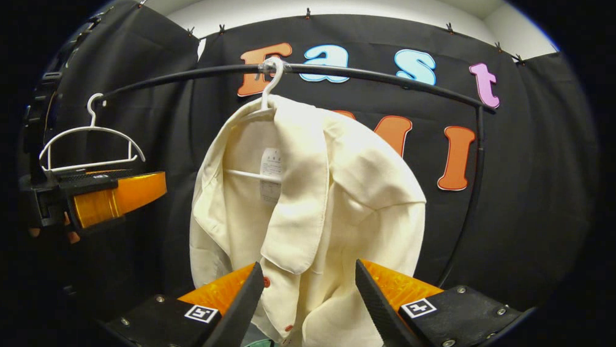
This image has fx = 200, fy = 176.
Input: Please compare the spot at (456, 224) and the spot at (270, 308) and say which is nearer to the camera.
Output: The spot at (270, 308)
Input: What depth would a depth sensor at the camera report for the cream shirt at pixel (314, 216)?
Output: Approximately 188 mm
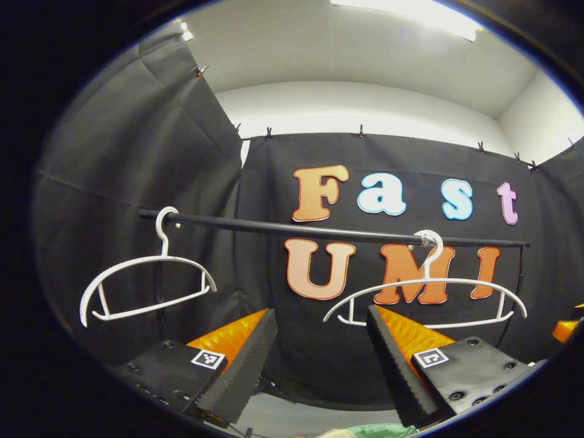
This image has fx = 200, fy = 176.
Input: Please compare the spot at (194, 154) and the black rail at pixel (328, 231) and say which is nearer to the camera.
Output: The black rail at pixel (328, 231)
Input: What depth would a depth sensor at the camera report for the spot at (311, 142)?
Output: Approximately 1142 mm
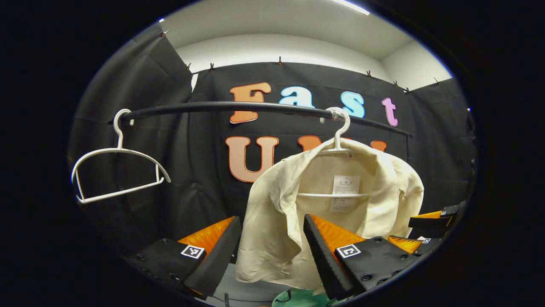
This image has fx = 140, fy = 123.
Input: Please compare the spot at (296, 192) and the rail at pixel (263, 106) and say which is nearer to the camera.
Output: The rail at pixel (263, 106)
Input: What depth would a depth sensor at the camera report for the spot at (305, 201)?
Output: Approximately 261 mm
